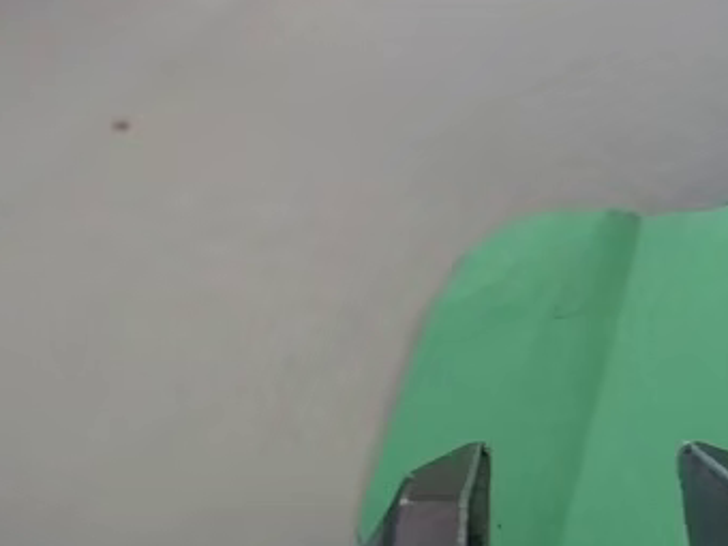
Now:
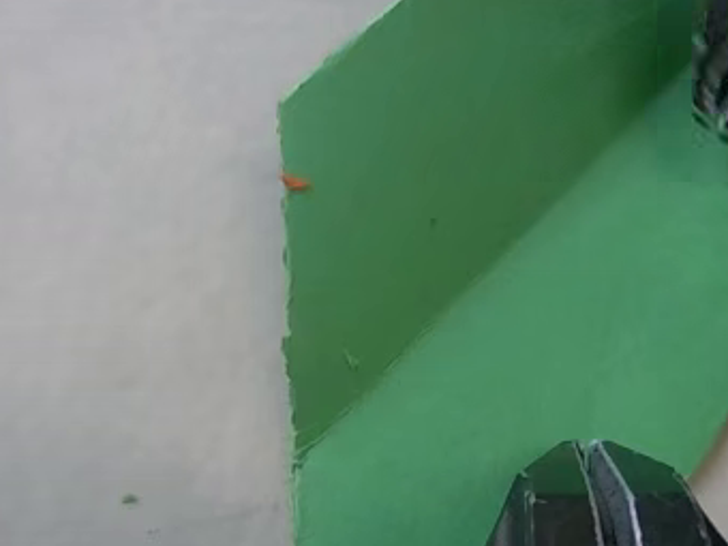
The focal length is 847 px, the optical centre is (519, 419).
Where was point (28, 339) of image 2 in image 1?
out of view
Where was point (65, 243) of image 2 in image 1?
hidden
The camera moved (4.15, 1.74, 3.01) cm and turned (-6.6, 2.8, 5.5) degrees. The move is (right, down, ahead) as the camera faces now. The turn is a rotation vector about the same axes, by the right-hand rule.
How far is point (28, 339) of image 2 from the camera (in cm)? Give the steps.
In image 1: out of view, so can't triangulate
Depth by eye: about 10.7 cm
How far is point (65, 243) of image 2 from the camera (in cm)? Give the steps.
In image 1: hidden, so can't triangulate
Depth by eye: about 11.5 cm
